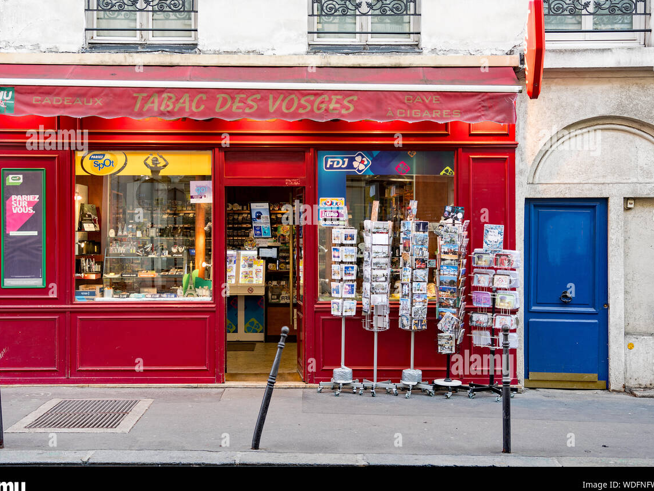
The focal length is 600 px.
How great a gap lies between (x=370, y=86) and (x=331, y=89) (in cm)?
47

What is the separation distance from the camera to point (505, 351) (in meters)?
5.99

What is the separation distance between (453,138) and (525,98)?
1.17 meters

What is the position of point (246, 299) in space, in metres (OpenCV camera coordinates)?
(-1.48, 0.99, 10.82)

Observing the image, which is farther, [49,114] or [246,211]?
[246,211]

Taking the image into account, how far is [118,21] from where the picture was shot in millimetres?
8299

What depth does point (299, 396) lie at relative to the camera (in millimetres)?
7714

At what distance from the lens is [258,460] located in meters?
5.44

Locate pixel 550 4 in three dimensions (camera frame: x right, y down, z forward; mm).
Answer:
(3136, -3389, 8437)

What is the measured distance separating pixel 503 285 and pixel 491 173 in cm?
162

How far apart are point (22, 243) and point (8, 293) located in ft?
2.23

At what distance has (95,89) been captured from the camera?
23.6 feet

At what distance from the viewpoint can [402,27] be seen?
8.46m

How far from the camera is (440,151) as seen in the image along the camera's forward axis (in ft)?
27.2

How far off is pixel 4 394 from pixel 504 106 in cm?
724

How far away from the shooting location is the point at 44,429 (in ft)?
20.2

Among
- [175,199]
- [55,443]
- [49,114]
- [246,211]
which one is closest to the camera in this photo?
[55,443]

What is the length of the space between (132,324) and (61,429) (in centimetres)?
203

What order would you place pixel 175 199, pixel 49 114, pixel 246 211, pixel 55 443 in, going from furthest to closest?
pixel 246 211, pixel 175 199, pixel 49 114, pixel 55 443

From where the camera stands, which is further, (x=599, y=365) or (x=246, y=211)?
(x=246, y=211)

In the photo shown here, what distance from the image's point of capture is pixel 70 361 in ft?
26.0

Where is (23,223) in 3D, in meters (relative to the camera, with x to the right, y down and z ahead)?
(-4.07, -0.30, 7.89)
